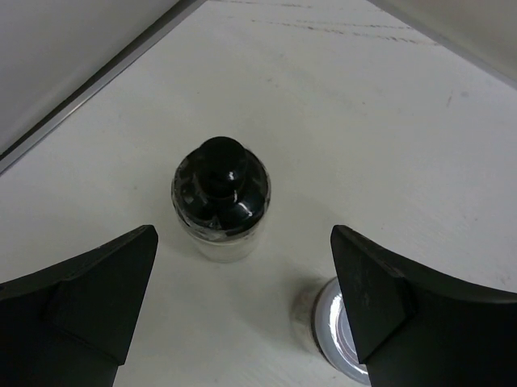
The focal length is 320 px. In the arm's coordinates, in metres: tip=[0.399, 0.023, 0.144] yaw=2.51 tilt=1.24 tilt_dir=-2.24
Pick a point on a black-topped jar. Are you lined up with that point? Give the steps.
Black-topped jar: pixel (221, 185)
Going straight down, the gripper lands at: (230, 269)
Offset right in the picture: about -0.011 m
Offset up in the picture: about 0.025 m
Picture right, in the arm's axes = (cos(yaw), sin(yaw)) = (cos(2.51), sin(2.51)) = (-0.807, 0.590)
Picture up, in the arm's axes = (-sin(yaw), cos(yaw)) = (-0.590, -0.807)
Move = offset right * picture right + offset up * picture up = -0.011 * (-0.807, 0.590) + 0.025 * (-0.590, -0.807) = (-0.006, -0.027) m
Target = tip + move = (0.399, 0.023) + (-0.006, -0.027) = (0.393, -0.004) m
Distance to move = sqrt((-0.006)^2 + (-0.027)^2) = 0.028 m
Lined up (within 0.02 m)? 0.028 >= 0.02, so no
